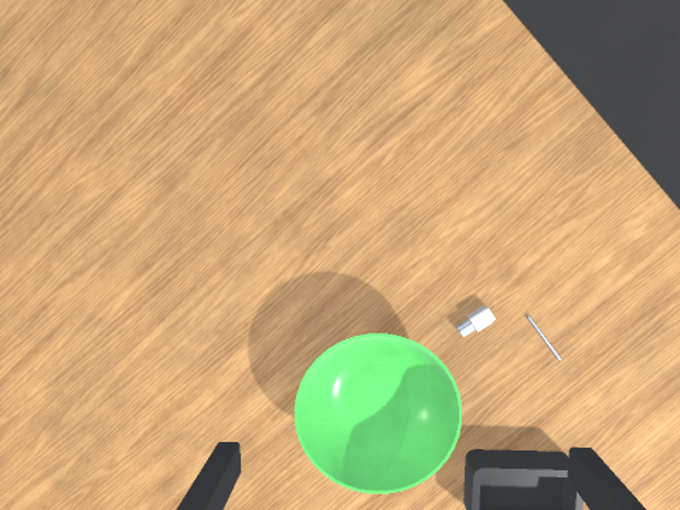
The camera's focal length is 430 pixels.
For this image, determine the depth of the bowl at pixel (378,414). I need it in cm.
45.7 cm.
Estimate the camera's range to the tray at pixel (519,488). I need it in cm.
45.7 cm.
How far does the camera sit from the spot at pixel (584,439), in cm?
45.1 cm.
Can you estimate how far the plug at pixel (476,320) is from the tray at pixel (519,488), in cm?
19.7 cm.
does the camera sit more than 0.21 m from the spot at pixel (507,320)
Yep.
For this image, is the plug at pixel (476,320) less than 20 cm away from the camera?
Nope.
